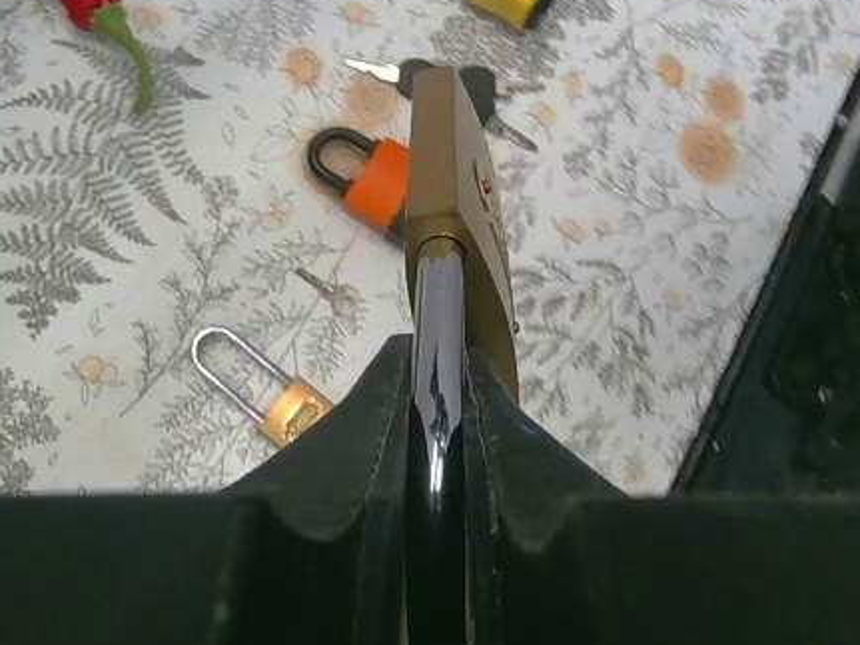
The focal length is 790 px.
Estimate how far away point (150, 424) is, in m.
0.346
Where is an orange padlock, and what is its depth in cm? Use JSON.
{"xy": [374, 196], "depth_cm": 38.2}
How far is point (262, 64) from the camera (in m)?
0.404
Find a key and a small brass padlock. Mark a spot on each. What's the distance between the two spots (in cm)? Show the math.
Key: at (344, 298), depth ~ 38.4 cm
Small brass padlock: at (298, 408), depth ~ 35.3 cm
Gap in the image plane ~ 5.1 cm
Depth gap = 38.4 - 35.3 = 3.1 cm
Straight-line distance = sqrt(gap in the image plane**2 + depth gap**2) = sqrt(5.1**2 + 3.1**2) = 6.0 cm
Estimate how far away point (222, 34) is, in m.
0.402
